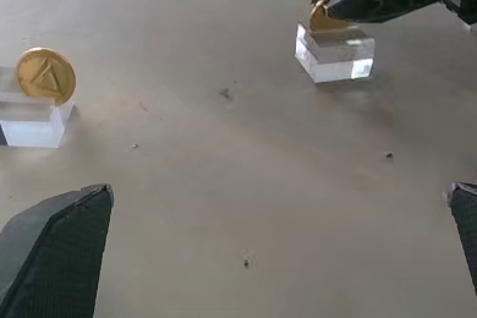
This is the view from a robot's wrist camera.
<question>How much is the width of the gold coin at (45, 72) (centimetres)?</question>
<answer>Roughly 2.3 centimetres</answer>
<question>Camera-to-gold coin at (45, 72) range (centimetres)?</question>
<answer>Roughly 19.1 centimetres</answer>
